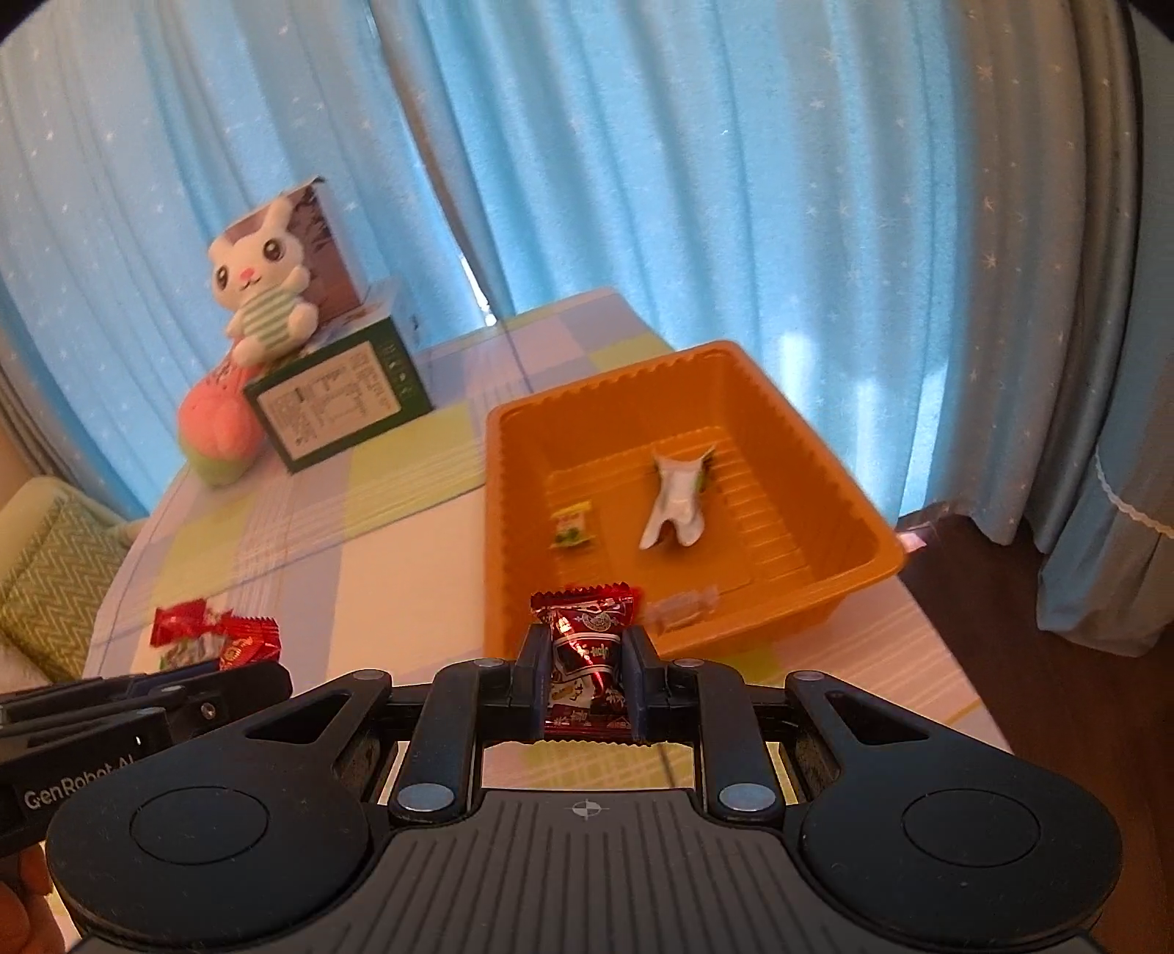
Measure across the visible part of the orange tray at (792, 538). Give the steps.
Actual size ≈ 21.4 cm
Opposite edges: (486, 562), (840, 463)
Size in pixels = √((840 - 486)² + (562 - 463)²) = 368 px
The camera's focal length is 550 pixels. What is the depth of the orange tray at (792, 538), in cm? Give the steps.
Distance from the camera = focal length · actual size / size in pixels = 550 · 21.4 / 368 = 32.0 cm
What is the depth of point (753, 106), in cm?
63.0
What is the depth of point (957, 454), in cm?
104.5
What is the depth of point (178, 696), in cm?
11.6
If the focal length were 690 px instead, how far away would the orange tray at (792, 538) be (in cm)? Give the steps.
Distance from the camera = focal length · actual size / size in pixels = 690 · 21.4 / 368 = 40.1 cm
